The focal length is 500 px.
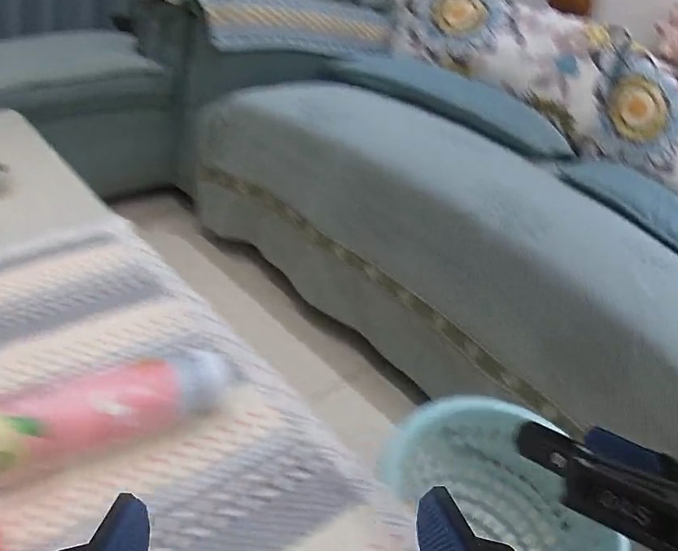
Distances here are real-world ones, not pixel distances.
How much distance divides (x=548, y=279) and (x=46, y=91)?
1.135 metres

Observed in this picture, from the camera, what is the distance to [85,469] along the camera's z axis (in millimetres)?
259

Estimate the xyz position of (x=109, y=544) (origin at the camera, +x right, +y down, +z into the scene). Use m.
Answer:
(-0.045, 0.052, 0.080)

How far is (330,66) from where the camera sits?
1305 millimetres

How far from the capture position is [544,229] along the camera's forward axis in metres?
0.765

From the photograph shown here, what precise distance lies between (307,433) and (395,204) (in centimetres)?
59.9

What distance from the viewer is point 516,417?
0.502 m

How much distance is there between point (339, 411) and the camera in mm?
897

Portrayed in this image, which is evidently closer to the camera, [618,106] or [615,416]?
[615,416]

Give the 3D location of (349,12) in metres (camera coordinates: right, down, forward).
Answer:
(0.052, -0.815, 1.395)

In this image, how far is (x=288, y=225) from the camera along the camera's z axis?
108.7 cm

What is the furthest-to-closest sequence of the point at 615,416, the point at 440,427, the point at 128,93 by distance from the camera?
the point at 128,93 → the point at 615,416 → the point at 440,427

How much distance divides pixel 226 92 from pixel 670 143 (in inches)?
42.41

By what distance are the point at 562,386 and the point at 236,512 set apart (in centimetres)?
60.9

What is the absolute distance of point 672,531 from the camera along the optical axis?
0.453 feet

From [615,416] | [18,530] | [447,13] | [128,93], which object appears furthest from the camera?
[447,13]

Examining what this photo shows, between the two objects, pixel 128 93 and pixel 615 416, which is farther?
pixel 128 93

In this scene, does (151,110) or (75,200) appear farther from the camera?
(151,110)

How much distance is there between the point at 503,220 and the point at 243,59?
2.494 ft

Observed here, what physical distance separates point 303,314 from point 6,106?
34.11 inches

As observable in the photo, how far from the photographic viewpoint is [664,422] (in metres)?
0.597

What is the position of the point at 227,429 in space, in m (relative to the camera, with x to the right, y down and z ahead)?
(-0.074, 0.101, 0.317)

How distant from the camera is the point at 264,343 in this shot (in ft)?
3.301
